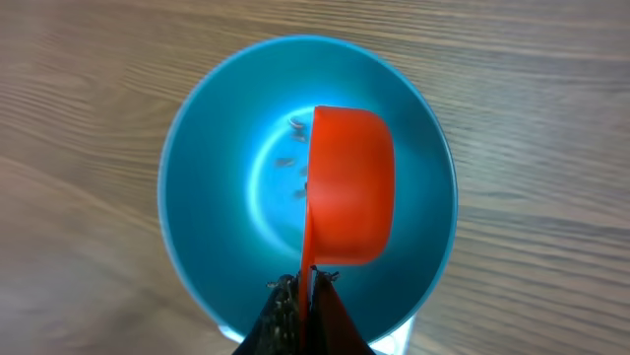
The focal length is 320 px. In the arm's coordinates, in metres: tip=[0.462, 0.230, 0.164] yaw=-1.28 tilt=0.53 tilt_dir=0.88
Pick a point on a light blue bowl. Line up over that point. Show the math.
Light blue bowl: at (232, 210)
Going straight down, the gripper lands at: (378, 221)
Error right in the image: about -0.099 m
Error up in the image: about 0.011 m
Image right, in the arm's axes = (cos(yaw), sin(yaw)) = (cos(-1.28), sin(-1.28)) = (0.287, -0.958)
Image up, in the arm's axes = (-sin(yaw), cos(yaw)) = (0.958, 0.287)
Move = error right * image right + error up * image up = -0.099 * (0.287, -0.958) + 0.011 * (0.958, 0.287) = (-0.018, 0.098) m
Goal = tip + move = (0.462, 0.230) + (-0.018, 0.098) = (0.444, 0.328) m
Length of the move = sqrt((-0.018)^2 + 0.098^2) = 0.100 m
Already lined up (within 0.02 m)? 0.100 >= 0.02, so no
